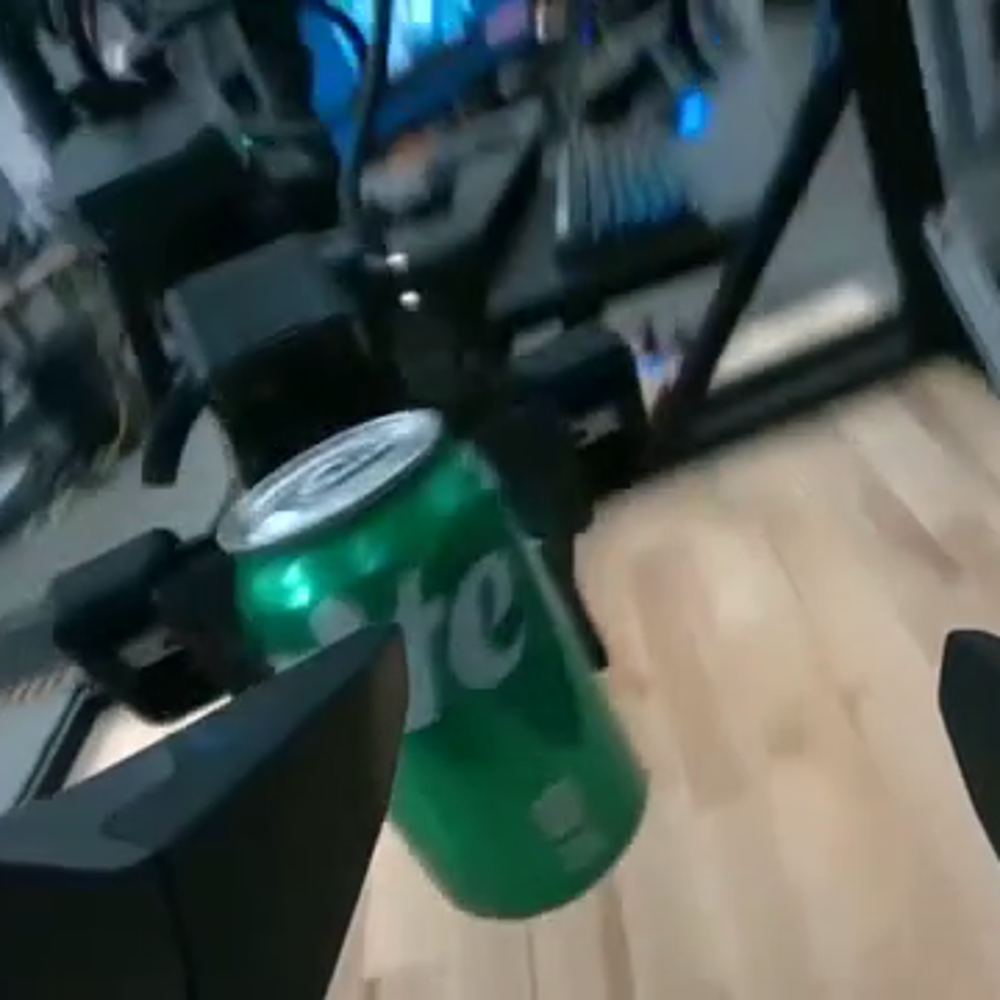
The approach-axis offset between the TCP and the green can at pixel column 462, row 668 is 7.2 cm.
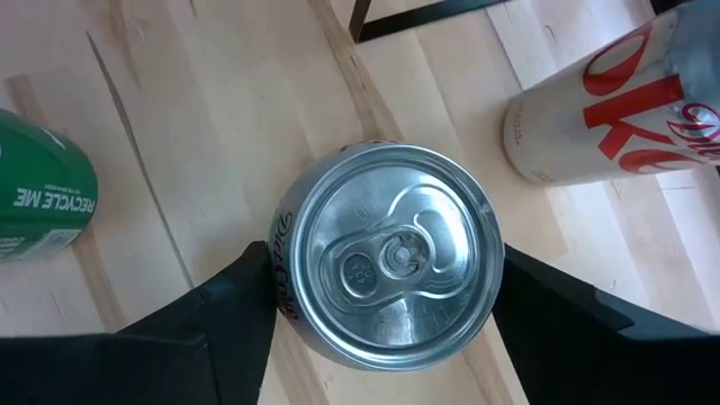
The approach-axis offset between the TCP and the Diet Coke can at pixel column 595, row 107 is 6.5 cm.
